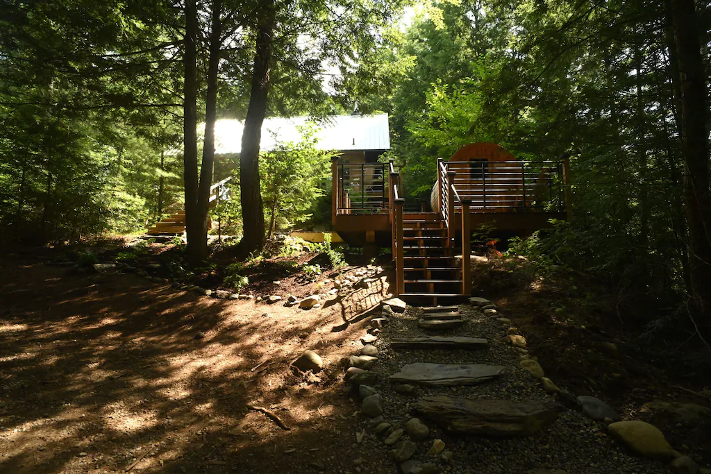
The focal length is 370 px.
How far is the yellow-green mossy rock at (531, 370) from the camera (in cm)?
363.5
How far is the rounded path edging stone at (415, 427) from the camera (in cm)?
293.0
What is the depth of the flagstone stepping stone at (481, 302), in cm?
528.9
